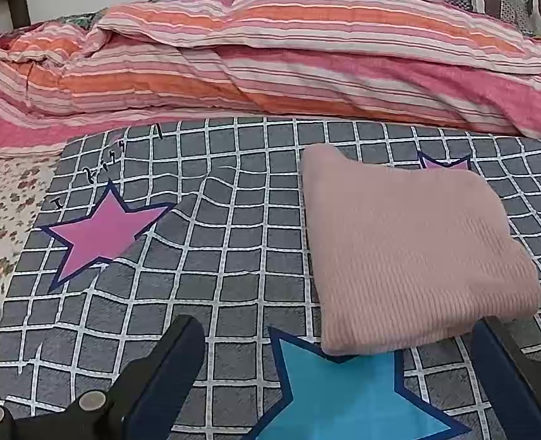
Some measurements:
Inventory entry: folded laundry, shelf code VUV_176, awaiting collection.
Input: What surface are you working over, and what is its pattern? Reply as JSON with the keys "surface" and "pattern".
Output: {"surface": "fabric sheet", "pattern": "grey with white checked lines and large stars"}
Input: Under 30 in from the camera, point (319,269)?
Output: Yes
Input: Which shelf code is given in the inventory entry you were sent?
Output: The shelf code is VUV_176.
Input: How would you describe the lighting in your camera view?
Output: Bright and even
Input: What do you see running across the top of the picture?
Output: It is a bunched-up striped fabric, like a quilt or blanket.
